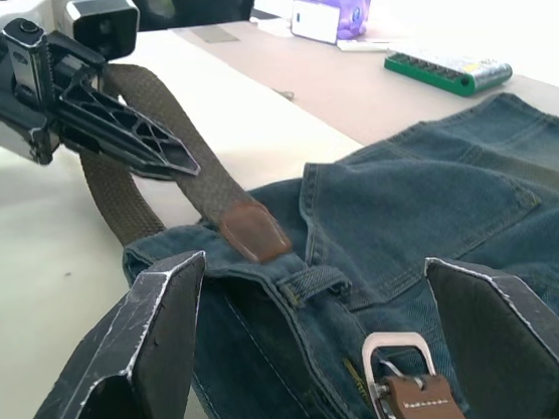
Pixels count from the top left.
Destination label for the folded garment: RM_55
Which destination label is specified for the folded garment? The specified destination label is RM_55.
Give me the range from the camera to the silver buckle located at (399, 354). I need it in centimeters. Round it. It's roughly 16 centimeters from the lens.
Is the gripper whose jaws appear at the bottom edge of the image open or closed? The gripper is open.
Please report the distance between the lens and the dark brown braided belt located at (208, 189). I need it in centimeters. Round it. Estimated at 22 centimeters.
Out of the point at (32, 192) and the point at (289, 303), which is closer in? The point at (289, 303) is the nearer one.
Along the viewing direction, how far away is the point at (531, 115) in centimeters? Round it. It's 45 centimeters away.
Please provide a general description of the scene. A pair of dark blue denim jeans lies on a pale surface, with a woven brownish belt at its waistband. A black robotic gripper at the left is at the belt strap, while the two dark jaws of another gripper frame the lower part of the view. A green item and a purple item are visible in the background.
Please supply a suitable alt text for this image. Robotic grippers working around a pair of denim garments and a woven belt on a pale surface.
